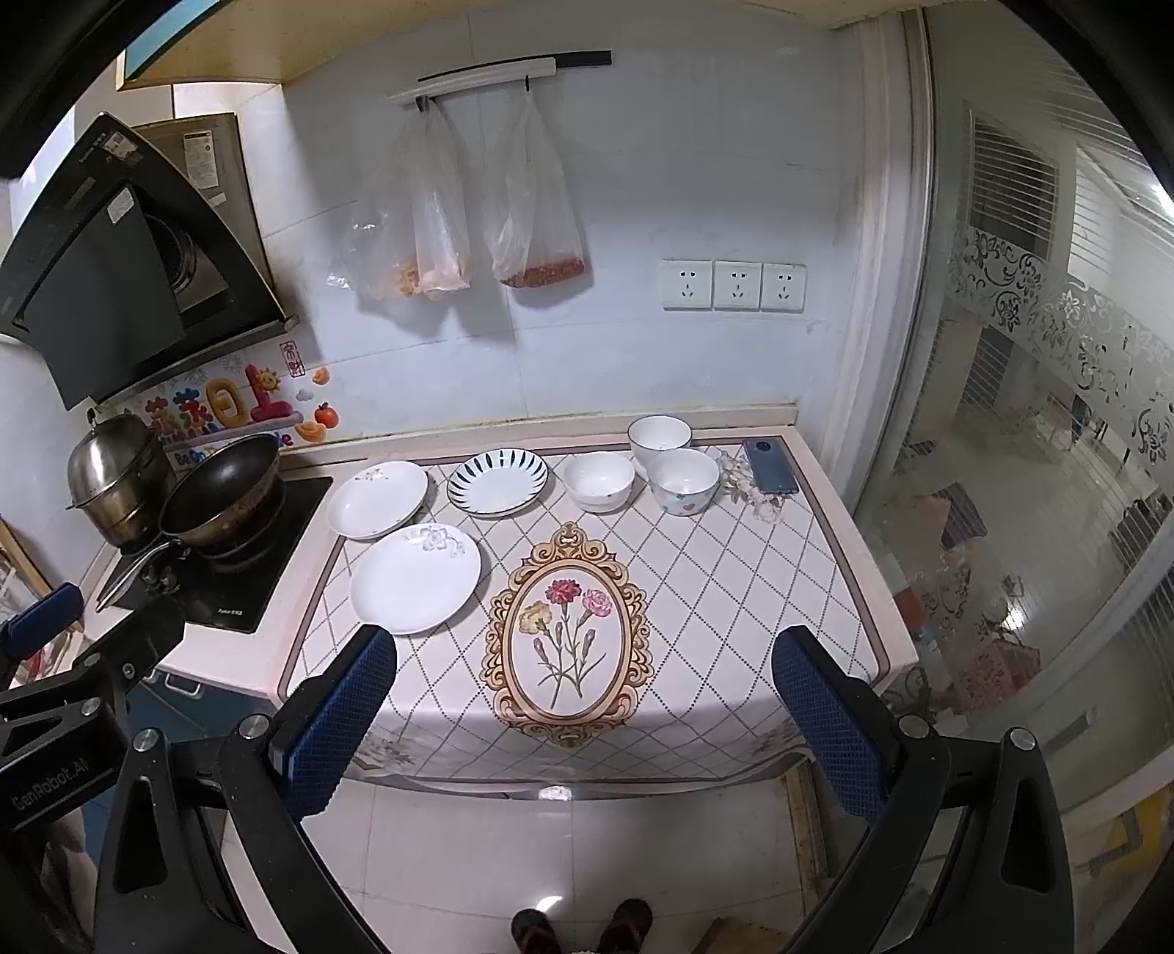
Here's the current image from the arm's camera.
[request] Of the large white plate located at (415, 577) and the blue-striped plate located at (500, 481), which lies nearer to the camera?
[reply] The large white plate is closer to the camera.
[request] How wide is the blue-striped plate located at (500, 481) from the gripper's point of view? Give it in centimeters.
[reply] It measures about 18.5 centimeters.
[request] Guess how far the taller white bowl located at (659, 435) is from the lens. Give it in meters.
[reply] Roughly 0.774 meters from the viewpoint.
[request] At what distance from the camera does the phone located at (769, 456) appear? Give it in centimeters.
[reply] Depth: 78.6 centimeters.
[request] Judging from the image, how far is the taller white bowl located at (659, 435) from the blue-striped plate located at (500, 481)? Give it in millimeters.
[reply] The distance is about 293 millimeters.
